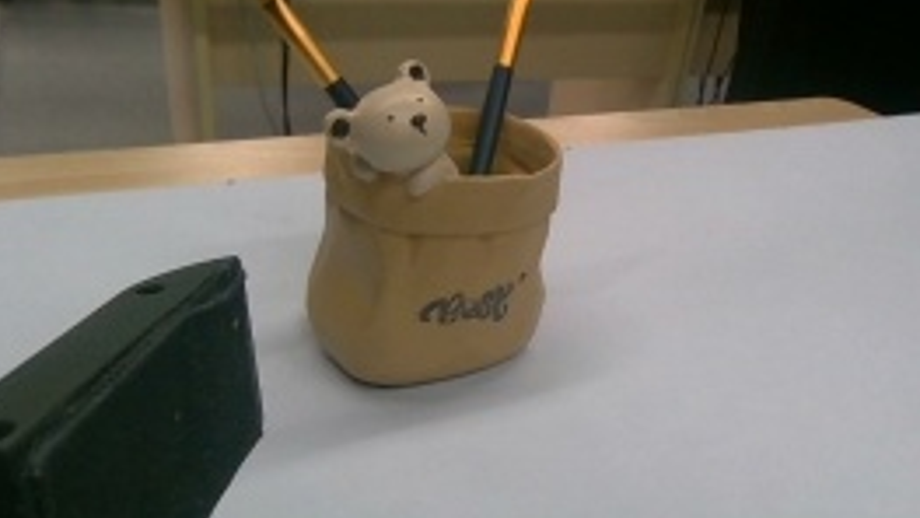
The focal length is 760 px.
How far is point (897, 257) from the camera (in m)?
0.41
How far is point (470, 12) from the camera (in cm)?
166.4
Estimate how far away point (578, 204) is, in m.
0.41
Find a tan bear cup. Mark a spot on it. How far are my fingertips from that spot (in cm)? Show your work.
Where the fingertips would meet: at (619, 289), depth ≈ 11.2 cm
Tan bear cup: at (425, 292), depth ≈ 23.9 cm
Ahead = object depth − fingertip depth = 23.9 − 11.2 = 12.7 cm
Right of the fingertips ≈ -5.0 cm
Down from the fingertips ≈ 0.3 cm
Straight-line distance = √(ahead² + right² + down²) = √(12.7² + (-5.0)² + 0.3²) = 13.7 cm
